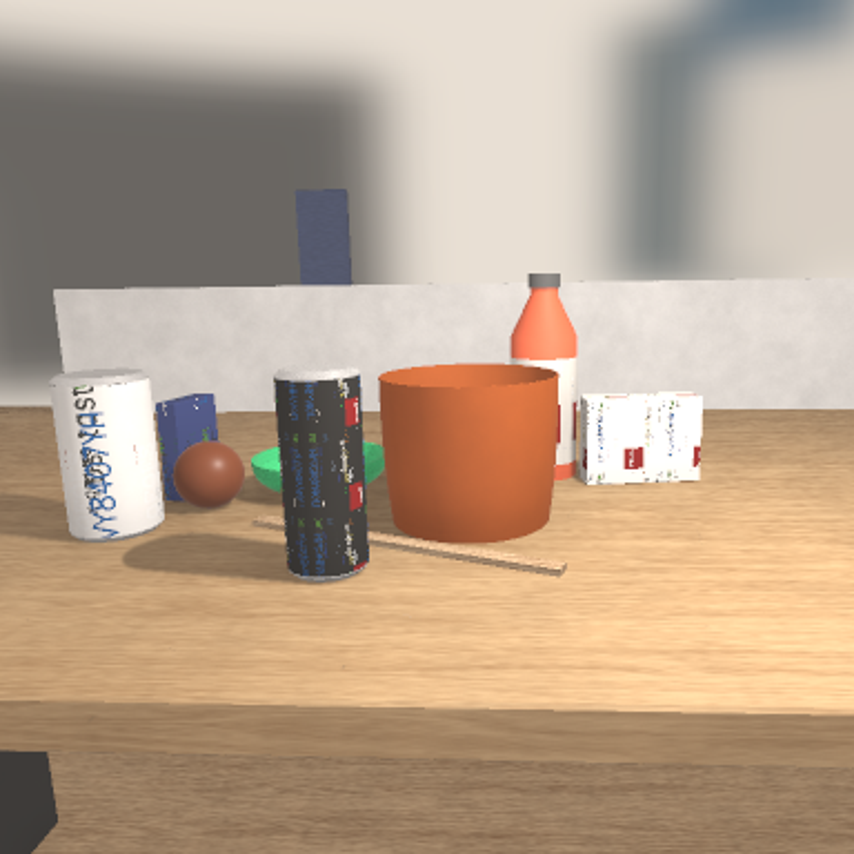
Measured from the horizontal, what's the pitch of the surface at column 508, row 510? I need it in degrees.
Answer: 84°
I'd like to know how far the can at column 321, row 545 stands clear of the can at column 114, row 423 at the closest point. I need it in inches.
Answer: 5.5 in
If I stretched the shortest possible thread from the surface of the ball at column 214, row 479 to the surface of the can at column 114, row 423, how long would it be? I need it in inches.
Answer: 0.5 in
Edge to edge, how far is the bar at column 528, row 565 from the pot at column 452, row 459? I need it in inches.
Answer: 0.4 in
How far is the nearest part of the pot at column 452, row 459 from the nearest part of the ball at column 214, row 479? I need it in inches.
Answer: 5.1 in
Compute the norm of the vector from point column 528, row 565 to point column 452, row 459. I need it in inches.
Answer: 3.6 in
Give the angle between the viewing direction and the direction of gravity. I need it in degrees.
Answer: 78°
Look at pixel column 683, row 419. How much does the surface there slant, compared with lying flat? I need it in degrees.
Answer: 90°
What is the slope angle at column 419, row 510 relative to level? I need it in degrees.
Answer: 84°
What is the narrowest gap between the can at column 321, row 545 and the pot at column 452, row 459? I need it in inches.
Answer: 1.7 in
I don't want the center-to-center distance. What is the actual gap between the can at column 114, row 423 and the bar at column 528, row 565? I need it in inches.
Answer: 2.8 in
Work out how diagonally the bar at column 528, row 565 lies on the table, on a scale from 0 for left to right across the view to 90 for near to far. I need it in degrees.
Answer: 29°
